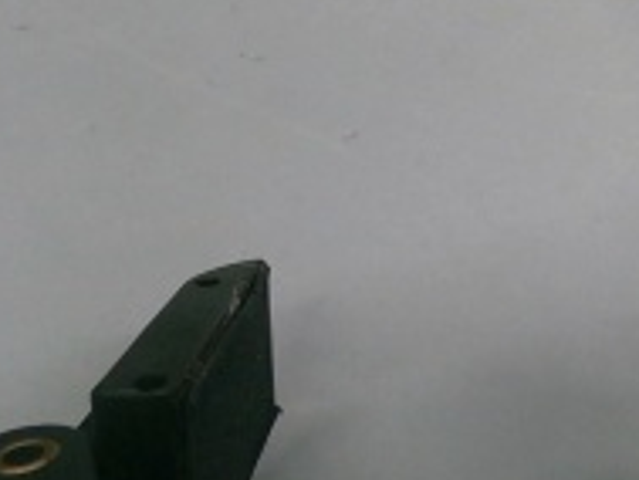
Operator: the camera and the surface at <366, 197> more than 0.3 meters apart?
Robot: no
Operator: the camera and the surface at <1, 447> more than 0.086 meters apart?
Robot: no
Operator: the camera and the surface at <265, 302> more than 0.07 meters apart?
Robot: yes
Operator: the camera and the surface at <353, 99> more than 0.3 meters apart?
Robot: no
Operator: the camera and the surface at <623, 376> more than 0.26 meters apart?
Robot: no
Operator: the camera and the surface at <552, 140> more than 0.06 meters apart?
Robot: yes
